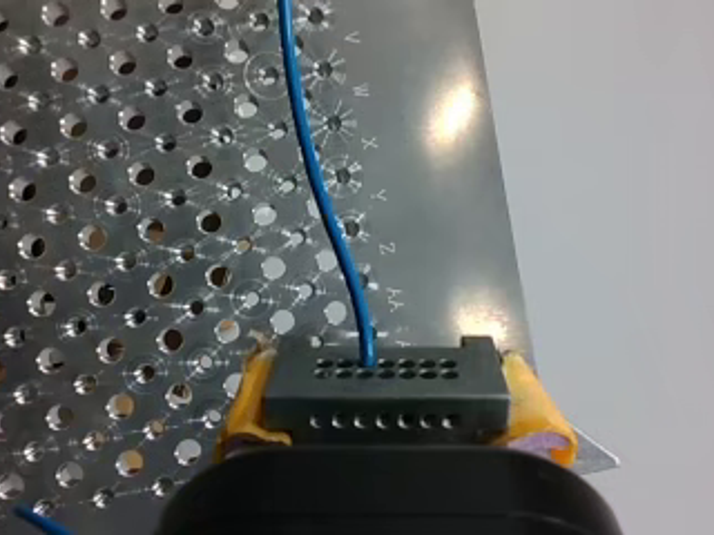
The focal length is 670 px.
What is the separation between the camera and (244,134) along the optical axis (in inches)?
9.71

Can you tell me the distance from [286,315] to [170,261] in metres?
0.045

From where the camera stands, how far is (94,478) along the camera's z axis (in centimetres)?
23.4

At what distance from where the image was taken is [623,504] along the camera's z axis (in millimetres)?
266

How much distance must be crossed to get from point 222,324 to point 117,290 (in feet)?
0.124

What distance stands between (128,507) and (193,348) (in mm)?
59

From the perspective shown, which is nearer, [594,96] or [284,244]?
[284,244]

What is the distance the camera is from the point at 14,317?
234mm

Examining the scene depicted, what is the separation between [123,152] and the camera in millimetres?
242

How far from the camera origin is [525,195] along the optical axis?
264 mm

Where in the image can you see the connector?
(387,388)

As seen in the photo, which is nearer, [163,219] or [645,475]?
[163,219]

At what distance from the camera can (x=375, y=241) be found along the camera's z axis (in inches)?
9.83

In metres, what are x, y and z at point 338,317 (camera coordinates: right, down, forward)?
(-0.007, 0.018, 0.246)

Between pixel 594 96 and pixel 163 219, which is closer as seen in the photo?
pixel 163 219

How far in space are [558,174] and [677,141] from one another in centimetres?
5.2

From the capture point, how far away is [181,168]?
0.798 ft

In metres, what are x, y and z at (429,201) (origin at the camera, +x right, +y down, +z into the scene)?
(0.027, -0.025, 0.253)
